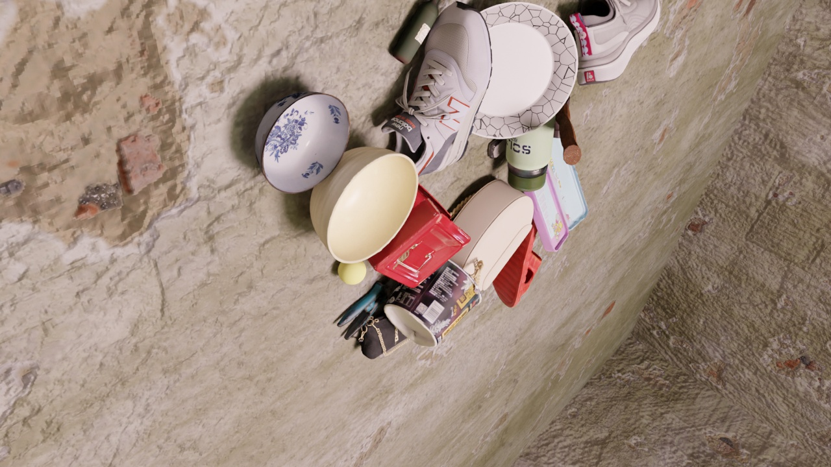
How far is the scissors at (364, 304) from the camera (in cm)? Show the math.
Edge pixels: (342, 336), (394, 284)
Real span across the line of sight ≈ 11.9 cm
Span in the image = sqrt((394 - 342)^2 + (336 - 284)^2) = 74 px
Focal length ≈ 600 px
Depth = focal length * real span / span in the image = 600 * 11.9 / 74 = 96.5 cm
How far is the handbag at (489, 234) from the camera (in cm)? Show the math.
Edge pixels: (517, 190), (461, 267)
Real span across the line of sight ≈ 17.3 cm
Span in the image = sqrt((517 - 461)^2 + (267 - 190)^2) = 95 px
Depth = focal length * real span / span in the image = 600 * 17.3 / 95 = 109.3 cm
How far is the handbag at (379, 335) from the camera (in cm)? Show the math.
Edge pixels: (363, 354), (394, 325)
Real span across the line of sight ≈ 7.3 cm
Span in the image = sqrt((394 - 363)^2 + (354 - 325)^2) = 42 px
Depth = focal length * real span / span in the image = 600 * 7.3 / 42 = 104.3 cm
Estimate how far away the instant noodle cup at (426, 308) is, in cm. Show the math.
Edge pixels: (401, 332), (463, 270)
Real span across the line of sight ≈ 14.3 cm
Span in the image = sqrt((463 - 401)^2 + (332 - 270)^2) = 88 px
Depth = focal length * real span / span in the image = 600 * 14.3 / 88 = 97.5 cm
